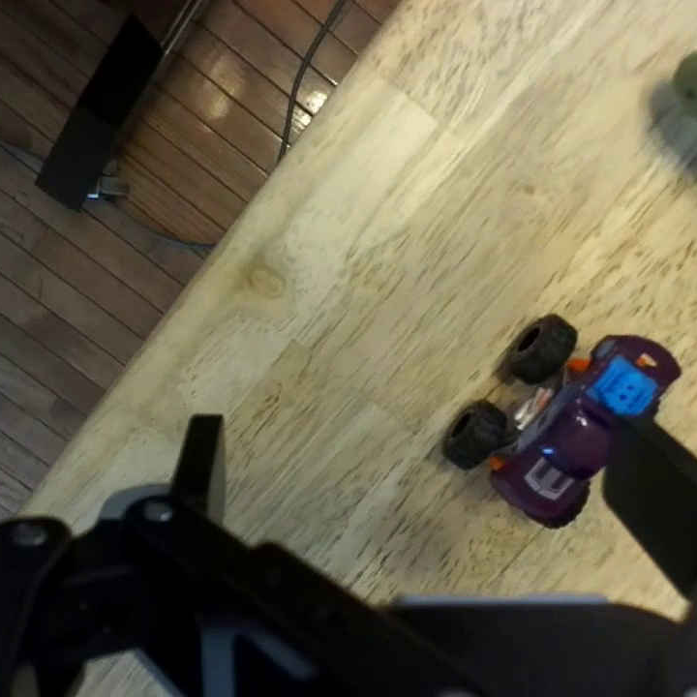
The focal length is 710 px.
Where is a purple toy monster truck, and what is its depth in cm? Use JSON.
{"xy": [540, 448], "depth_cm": 24.1}
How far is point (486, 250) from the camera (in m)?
0.271
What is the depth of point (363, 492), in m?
0.290
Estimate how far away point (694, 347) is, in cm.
27.6
